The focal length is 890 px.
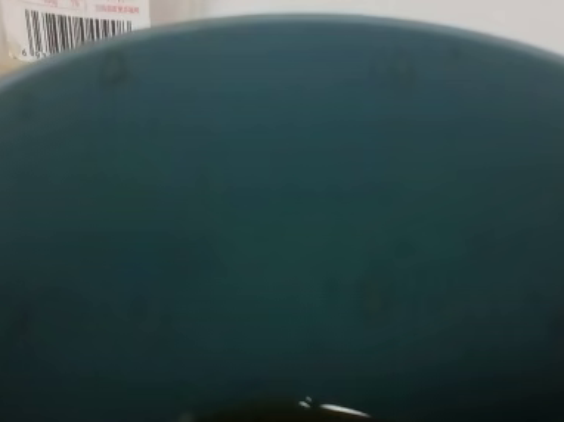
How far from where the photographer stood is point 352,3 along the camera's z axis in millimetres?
326

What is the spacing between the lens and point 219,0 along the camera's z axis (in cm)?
31.3

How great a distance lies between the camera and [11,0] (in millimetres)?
231

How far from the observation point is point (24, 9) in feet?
0.759

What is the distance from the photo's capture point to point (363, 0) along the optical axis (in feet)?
1.082
